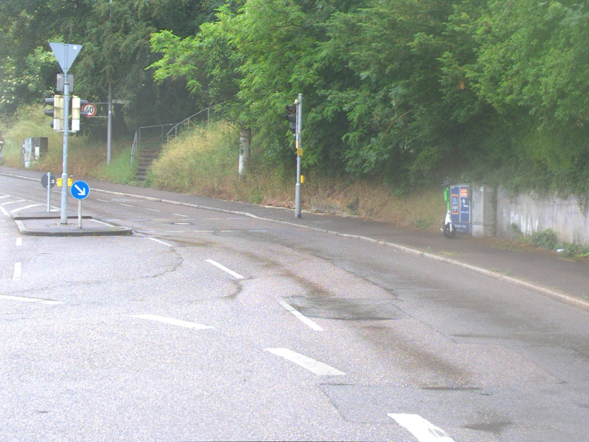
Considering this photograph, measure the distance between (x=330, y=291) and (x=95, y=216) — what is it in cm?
1735

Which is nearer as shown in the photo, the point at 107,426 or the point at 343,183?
the point at 107,426

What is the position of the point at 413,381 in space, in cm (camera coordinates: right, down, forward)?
(95, 127, 1008)

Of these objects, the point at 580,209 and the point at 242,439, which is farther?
the point at 580,209

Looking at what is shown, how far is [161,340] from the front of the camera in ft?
39.8

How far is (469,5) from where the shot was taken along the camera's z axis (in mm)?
25873

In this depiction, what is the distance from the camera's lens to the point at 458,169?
30.8 meters

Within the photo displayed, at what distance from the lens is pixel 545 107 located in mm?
20721

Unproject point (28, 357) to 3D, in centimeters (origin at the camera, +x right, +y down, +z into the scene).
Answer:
(-233, 118, 1100)

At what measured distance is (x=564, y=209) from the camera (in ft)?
78.0

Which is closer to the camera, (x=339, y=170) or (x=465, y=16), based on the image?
(x=465, y=16)

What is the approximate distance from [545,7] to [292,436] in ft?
46.1

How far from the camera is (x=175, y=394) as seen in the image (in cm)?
922

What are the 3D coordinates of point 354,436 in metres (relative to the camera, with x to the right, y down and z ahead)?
(0.37, 1.32, 7.80)

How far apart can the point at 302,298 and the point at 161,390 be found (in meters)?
6.98

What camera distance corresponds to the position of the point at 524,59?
20.8m

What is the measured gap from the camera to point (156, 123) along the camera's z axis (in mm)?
56540

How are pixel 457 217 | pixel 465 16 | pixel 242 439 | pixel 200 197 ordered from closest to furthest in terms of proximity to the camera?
1. pixel 242 439
2. pixel 465 16
3. pixel 457 217
4. pixel 200 197

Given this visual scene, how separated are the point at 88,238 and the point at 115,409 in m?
17.5

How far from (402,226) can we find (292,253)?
7.80m

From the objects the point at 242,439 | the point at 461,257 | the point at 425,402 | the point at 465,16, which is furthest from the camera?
the point at 465,16

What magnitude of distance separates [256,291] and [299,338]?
4.54 m

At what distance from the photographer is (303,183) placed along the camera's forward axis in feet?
126
